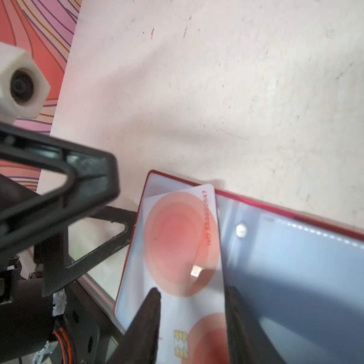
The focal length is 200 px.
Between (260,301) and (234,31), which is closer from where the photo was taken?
(260,301)

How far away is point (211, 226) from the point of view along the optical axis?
10.4 cm

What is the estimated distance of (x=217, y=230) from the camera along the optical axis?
0.334 ft

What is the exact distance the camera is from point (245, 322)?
68 millimetres

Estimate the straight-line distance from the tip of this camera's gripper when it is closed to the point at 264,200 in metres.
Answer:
0.056

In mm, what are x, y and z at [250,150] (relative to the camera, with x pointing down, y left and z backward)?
(-16, -36, -107)

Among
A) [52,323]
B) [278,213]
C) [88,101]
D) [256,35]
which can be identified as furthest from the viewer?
[88,101]

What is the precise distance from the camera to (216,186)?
118mm

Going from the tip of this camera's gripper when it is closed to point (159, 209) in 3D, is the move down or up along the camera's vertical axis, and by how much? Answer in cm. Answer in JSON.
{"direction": "up", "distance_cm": 3.4}

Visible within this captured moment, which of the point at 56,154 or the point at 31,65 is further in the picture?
the point at 31,65

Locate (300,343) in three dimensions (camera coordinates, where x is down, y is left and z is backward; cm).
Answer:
(5.5, -4.3, -7.3)

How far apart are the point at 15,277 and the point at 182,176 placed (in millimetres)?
128

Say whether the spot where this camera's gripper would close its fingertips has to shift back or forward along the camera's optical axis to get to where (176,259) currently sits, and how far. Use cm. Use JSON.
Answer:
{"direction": "forward", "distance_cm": 2.0}

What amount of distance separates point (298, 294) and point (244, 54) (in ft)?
0.398

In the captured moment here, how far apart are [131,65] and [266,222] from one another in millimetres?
215

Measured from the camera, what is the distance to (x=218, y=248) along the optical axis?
0.100 metres

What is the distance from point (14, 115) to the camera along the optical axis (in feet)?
0.446

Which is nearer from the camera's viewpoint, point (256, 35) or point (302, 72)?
point (302, 72)

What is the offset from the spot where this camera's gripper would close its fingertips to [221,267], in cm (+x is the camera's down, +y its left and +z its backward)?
(-1.1, -1.6, -0.3)

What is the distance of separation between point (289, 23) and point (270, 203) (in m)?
0.089

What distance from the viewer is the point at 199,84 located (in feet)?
0.473

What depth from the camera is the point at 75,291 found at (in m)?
0.196

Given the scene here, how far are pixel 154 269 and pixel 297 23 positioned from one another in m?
0.148

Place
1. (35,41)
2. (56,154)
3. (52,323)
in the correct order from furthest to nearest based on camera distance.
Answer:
(35,41) > (52,323) > (56,154)

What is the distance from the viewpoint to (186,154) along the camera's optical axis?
5.54 inches

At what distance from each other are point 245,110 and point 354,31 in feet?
0.172

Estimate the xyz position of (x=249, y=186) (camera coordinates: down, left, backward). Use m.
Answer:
(0.002, -0.034, -0.104)
